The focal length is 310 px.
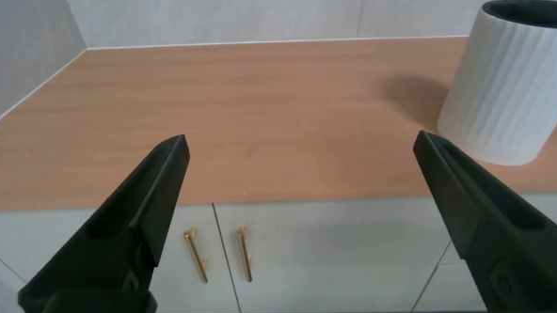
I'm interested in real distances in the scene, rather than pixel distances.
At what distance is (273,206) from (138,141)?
0.797ft

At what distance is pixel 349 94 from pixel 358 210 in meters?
0.255

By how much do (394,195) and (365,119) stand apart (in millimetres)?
164

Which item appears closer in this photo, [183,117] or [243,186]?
[243,186]

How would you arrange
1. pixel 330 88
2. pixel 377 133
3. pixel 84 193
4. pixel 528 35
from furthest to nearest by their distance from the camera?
pixel 330 88 → pixel 377 133 → pixel 84 193 → pixel 528 35

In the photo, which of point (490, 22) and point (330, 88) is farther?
point (330, 88)

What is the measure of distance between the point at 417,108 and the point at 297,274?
0.371m

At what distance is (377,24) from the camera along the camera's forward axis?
2.652 feet

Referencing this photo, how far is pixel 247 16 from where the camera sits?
78.7 centimetres

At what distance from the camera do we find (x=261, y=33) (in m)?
0.816

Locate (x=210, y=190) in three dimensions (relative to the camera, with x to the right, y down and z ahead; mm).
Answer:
(-89, 44, 395)

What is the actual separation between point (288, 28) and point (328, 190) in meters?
0.569

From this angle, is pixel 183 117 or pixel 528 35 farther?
pixel 183 117

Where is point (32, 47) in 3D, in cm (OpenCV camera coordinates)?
(-51.3, -22.8, 62.7)

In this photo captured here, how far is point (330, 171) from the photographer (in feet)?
1.367

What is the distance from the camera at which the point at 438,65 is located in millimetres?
690

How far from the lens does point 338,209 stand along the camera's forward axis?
42.3cm

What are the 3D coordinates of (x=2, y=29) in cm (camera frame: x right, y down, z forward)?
(-51.8, -23.8, 56.4)

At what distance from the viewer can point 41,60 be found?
25.61 inches

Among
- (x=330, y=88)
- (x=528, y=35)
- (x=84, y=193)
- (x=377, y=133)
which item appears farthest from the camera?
(x=330, y=88)

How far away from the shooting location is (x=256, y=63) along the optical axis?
2.364 ft

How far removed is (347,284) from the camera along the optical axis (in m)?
0.589

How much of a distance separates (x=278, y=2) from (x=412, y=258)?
0.660m
